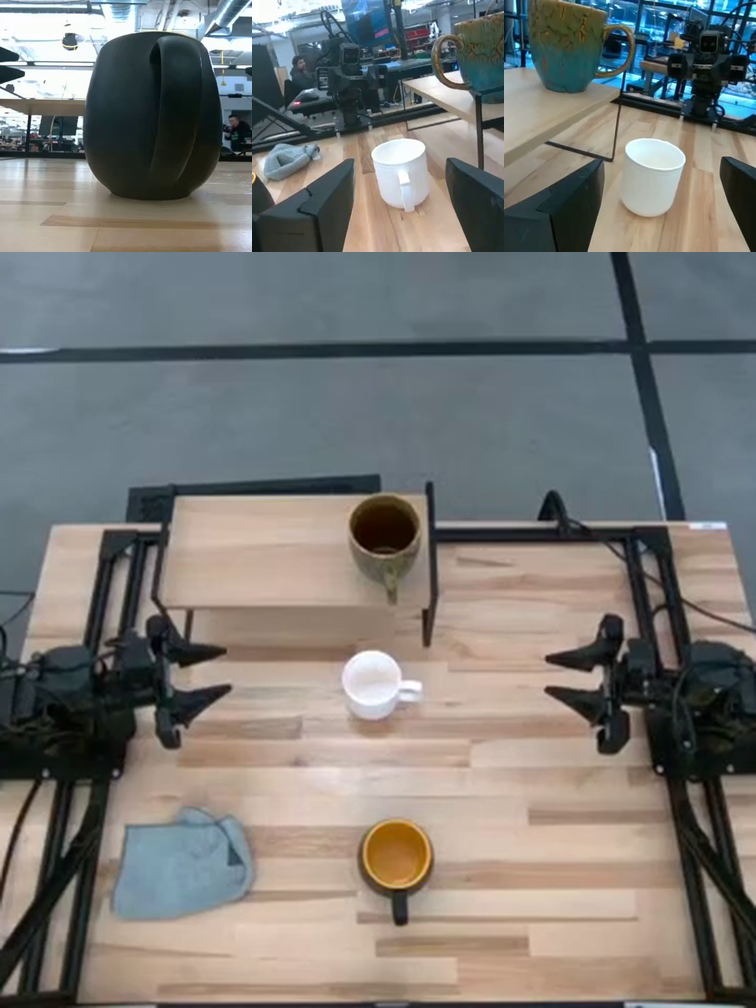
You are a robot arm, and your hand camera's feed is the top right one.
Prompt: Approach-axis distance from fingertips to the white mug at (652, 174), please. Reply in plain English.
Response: The fingertips would come level with the white mug at (652, 174) after a forward move of 6.1 in.

